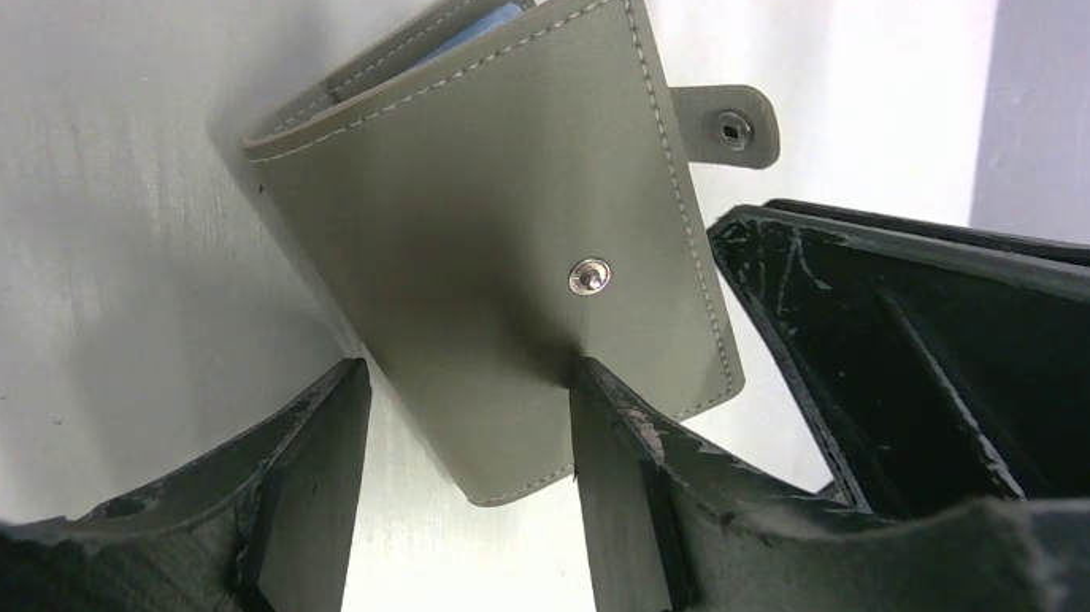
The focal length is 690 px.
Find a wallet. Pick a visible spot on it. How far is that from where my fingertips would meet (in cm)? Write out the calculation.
Where the fingertips would meet: pixel (466, 373), depth ≈ 14.9 cm
Wallet: pixel (472, 167), depth ≈ 12.2 cm
Forward = object depth - fingertip depth = 12.2 - 14.9 = -2.7 cm
Right of the fingertips ≈ 0.1 cm
Down from the fingertips ≈ -4.0 cm
Distance = sqrt(forward^2 + right^2 + down^2) = sqrt((-2.7)^2 + 0.1^2 + (-4.0)^2) = 4.8 cm
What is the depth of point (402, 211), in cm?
12.4
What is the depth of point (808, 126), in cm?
27.5
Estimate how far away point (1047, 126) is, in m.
0.46
